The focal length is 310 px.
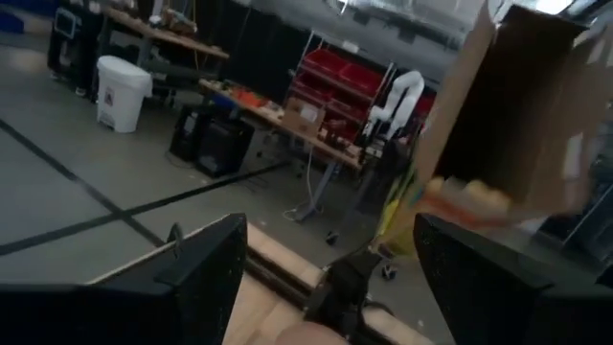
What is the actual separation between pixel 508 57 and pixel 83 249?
6.780 feet

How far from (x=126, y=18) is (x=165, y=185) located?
6.265 feet

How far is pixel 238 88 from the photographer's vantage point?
3.275 meters

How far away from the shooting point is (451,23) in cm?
403.7

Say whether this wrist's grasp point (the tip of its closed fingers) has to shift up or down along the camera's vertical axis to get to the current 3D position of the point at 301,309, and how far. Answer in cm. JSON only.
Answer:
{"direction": "down", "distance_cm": 29.4}

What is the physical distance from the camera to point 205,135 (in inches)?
119.26

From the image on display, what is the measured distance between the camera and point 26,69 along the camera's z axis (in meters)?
3.433

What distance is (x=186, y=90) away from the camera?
12.848ft

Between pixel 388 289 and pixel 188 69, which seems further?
pixel 188 69

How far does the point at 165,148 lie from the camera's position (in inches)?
125.44

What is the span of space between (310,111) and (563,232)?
5009 millimetres

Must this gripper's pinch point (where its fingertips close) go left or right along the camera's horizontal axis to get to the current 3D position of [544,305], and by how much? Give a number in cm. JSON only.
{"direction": "right", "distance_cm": 3.4}

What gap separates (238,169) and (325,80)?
74.13 inches

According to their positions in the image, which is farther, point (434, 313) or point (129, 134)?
point (129, 134)

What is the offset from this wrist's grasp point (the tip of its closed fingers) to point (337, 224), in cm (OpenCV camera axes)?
(29.6, 50.1, 316.6)

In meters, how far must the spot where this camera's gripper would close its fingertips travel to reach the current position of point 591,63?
0.227

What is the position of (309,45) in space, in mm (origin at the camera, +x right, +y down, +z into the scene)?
(19, -1905, 4543)

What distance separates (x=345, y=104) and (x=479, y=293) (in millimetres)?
4399

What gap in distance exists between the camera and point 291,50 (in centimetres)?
455.1

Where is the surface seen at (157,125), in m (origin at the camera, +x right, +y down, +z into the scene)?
(-1.764, -0.587, 3.609)

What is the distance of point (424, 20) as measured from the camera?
4.154 m

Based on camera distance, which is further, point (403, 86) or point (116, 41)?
point (116, 41)

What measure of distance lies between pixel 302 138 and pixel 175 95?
6.907 ft

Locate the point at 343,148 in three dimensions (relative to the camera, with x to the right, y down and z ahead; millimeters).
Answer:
(330, -258, 2943)

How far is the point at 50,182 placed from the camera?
6.683 ft

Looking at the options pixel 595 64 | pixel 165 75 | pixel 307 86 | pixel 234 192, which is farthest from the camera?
pixel 307 86

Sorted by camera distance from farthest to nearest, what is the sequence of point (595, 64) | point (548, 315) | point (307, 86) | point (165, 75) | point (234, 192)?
point (307, 86), point (165, 75), point (234, 192), point (595, 64), point (548, 315)
